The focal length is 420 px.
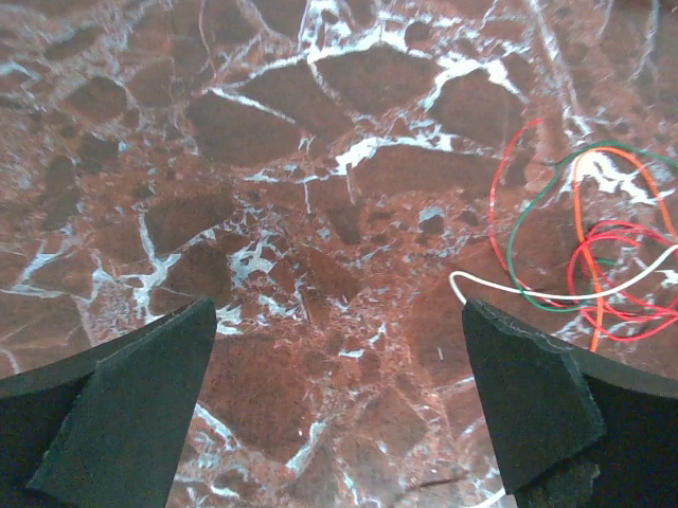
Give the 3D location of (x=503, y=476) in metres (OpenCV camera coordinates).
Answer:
(0.047, 0.063, 0.117)

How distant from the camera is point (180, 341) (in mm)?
119

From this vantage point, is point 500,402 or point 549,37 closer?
point 500,402

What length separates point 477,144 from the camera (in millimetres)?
287

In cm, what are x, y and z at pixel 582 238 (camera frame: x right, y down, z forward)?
(16.1, -1.1, 27.4)

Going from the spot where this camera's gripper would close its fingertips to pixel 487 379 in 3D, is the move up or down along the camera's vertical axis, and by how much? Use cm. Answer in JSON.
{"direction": "down", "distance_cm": 2.0}

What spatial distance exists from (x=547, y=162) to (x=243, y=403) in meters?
0.257

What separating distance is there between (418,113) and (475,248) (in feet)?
0.329

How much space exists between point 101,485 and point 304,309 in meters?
0.162

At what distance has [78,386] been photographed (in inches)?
2.94

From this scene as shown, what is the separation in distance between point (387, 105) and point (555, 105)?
0.131 metres

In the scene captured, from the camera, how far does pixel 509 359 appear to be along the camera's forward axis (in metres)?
0.112

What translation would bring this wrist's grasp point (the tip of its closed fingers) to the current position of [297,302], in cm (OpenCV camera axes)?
(-1.9, 0.9, 9.1)

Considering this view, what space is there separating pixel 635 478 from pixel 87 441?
3.73 inches

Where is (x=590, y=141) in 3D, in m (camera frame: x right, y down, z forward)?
(0.185, -0.085, 0.304)

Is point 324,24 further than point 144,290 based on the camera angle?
Yes

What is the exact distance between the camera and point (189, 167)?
0.820 ft

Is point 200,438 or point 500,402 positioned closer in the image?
point 500,402

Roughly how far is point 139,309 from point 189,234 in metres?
0.050

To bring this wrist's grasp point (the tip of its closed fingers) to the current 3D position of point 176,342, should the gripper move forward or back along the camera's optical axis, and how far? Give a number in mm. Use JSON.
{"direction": "back", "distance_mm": 34}

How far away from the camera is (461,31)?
31.0cm

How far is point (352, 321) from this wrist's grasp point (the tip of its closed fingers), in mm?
97

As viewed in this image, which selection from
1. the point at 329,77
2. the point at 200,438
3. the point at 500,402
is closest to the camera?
the point at 500,402

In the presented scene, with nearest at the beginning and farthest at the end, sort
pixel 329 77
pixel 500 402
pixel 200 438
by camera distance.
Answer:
pixel 500 402
pixel 200 438
pixel 329 77

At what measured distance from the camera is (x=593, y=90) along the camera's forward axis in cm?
31.7

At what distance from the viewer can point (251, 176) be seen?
255 mm

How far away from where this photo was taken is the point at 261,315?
23.6 cm
